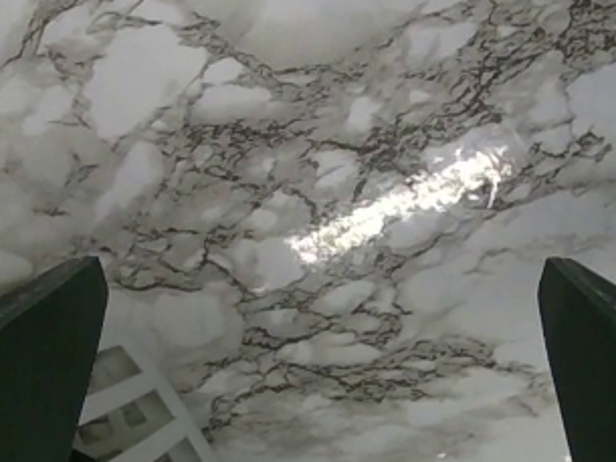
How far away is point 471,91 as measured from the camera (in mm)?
300

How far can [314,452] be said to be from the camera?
323 millimetres

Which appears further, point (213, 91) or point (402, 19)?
point (213, 91)

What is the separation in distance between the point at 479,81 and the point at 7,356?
8.96 inches

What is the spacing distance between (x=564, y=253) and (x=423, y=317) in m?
0.059

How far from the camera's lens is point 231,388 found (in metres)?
0.331

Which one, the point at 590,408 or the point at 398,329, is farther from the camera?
the point at 398,329

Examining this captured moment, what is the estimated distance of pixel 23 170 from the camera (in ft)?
1.154

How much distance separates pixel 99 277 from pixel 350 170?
172mm

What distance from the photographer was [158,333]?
1.110 ft

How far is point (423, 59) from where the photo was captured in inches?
11.98

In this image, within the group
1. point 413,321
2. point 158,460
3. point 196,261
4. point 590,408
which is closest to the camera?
point 590,408

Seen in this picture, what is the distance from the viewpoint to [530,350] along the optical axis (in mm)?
299

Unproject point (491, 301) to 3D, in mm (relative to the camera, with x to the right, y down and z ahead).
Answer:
(70, 27, 302)

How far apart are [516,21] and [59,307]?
222mm

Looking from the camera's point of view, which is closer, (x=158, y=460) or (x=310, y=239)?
(x=158, y=460)

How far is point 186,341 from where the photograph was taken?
1.099 ft

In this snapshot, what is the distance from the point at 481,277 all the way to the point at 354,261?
1.97 inches

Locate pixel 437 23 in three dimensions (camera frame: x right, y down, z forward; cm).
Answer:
(5.1, -8.1, 30.2)

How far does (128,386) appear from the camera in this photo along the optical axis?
11.50 inches

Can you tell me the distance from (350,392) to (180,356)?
0.239 feet

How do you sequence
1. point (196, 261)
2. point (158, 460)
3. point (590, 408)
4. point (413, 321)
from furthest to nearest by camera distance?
1. point (196, 261)
2. point (413, 321)
3. point (158, 460)
4. point (590, 408)

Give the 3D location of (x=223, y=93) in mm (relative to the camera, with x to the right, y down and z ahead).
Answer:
(-35, -57, 326)
